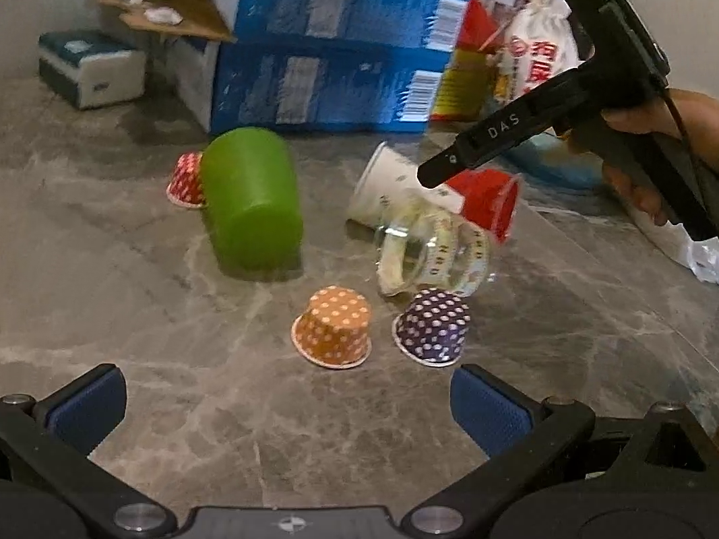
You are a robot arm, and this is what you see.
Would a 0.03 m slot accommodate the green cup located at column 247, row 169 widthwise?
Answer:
No.
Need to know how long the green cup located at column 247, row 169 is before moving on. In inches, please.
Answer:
~4.0 in.
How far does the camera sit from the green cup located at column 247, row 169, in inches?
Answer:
~13.1 in.
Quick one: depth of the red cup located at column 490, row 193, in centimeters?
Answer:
~37.8 cm.
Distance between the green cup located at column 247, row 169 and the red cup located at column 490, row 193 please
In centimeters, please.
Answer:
~19.5 cm.
